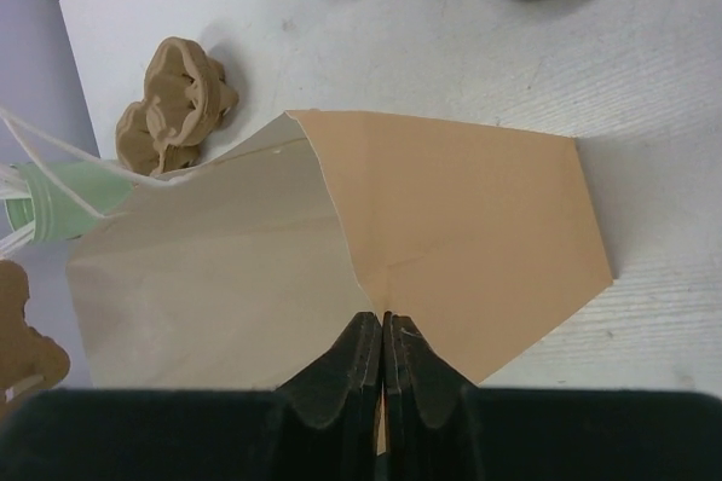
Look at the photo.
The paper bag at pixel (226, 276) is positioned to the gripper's left.
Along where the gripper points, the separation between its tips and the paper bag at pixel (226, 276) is 8.8 cm.
